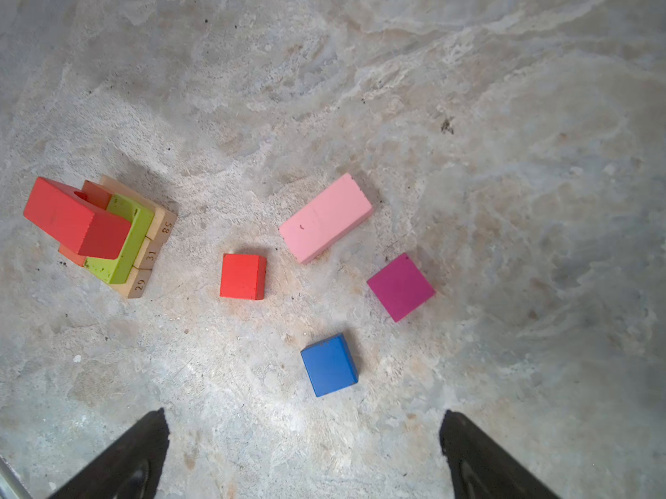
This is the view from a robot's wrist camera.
[request] To point my fingers straight at the red arch at [67, 216], up or down in my image?
[reply] up
[request] the depth at the magenta cube at [401, 285]?
[reply] 17 centimetres
[request] Relative to the gripper, how far over to the left or right is the blue cube at [329, 365]?
[reply] right by 2 centimetres
[request] Determine if the end effector, advanced 10 centimetres along its pointing direction, would still be short of the blue cube at [329, 365]. Write 1 for yes and 0 for no.
[reply] 0
[request] Where do I need to move, side to side and up and down, to be pointing at the magenta cube at [401, 285]?
[reply] right by 6 centimetres / up by 0 centimetres
[request] The red cube at [243, 277] - right of the hand or not? Write 1 for yes and 0 for no.
[reply] 0
[request] need to line the fingers up with the red arch at [67, 216], which way, left or right?
[reply] left
[request] By how much should the gripper move forward to bring its tips level with the red arch at [67, 216]?
[reply] 12 centimetres
